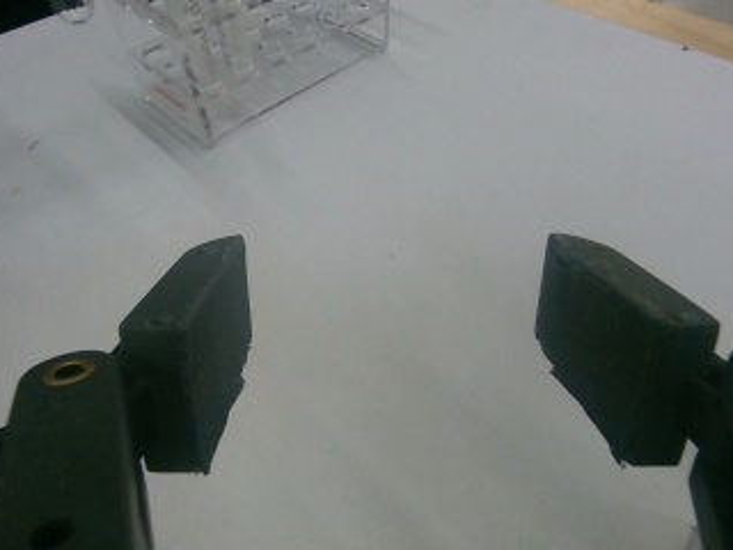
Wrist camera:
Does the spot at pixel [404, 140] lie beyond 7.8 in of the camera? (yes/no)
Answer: yes
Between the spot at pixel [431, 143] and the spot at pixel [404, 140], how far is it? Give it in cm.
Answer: 1.6 cm
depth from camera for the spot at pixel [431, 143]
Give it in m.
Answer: 0.296 m
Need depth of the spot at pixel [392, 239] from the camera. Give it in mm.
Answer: 252 mm
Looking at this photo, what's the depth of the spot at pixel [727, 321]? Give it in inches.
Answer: 8.7 in
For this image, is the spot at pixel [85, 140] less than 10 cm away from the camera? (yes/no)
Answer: no
